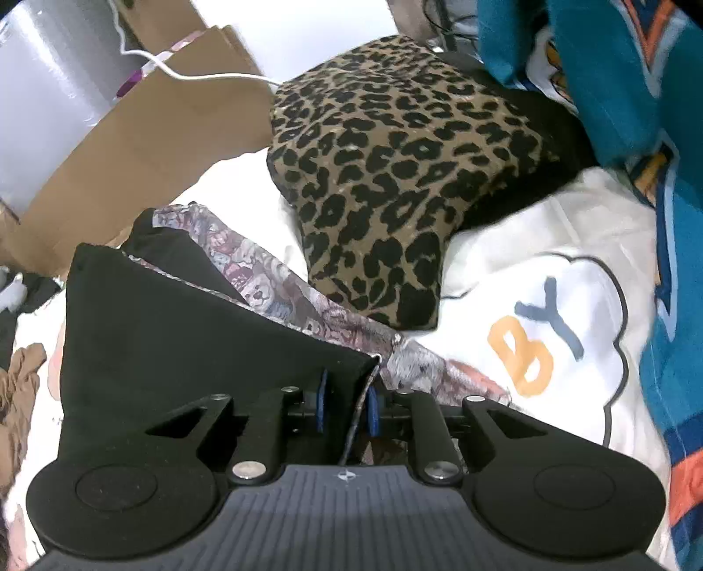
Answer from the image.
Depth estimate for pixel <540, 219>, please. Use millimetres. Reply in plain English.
The depth of pixel <540, 219> is 193 millimetres.
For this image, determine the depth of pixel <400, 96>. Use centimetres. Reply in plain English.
The distance between the lens and pixel <400, 96> is 23.7 centimetres.
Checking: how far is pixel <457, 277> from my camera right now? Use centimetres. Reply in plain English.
The camera is separated from pixel <457, 277> by 20.0 centimetres.
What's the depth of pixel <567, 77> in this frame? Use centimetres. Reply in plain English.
From where the picture was taken, pixel <567, 77> is about 15.9 centimetres away.
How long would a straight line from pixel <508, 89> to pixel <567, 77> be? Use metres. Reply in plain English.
The distance separating pixel <508, 89> and pixel <567, 77> is roughly 0.091 metres.
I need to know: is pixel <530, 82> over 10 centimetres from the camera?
yes
